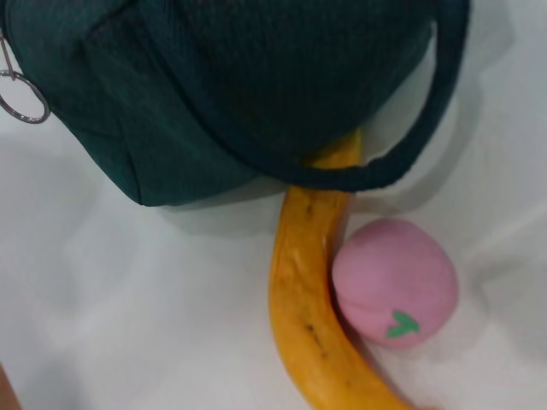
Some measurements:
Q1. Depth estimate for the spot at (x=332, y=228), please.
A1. 299 millimeters

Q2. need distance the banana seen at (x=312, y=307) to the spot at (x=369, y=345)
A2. 45 millimeters

